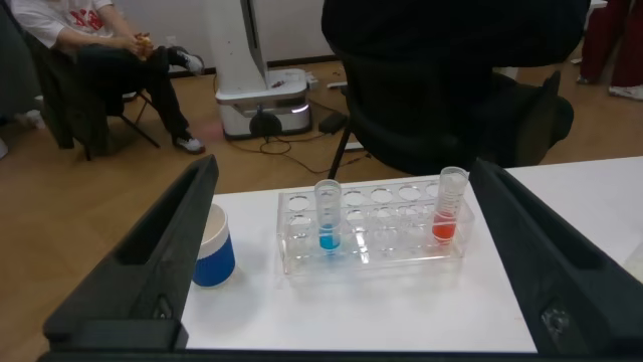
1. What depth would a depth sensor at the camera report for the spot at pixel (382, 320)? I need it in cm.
About 36.3 centimetres
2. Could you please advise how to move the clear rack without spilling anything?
Keep it level and move slowly.
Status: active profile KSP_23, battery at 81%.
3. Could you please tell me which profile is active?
KSP_23
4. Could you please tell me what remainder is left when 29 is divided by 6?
Dividing 29 by 6 leaves a remainder of 5.
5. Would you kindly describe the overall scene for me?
A white table holds a clear rack with tubes of colored liquid, with a cup standing beside it. Dark gripper fingers frame the view on both sides. Behind the table are a black chair, a white piece of equipment on the floor and a seated person.
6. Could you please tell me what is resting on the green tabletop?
The tabletop is actually white, and it holds a clear rack with tubes and a cup.
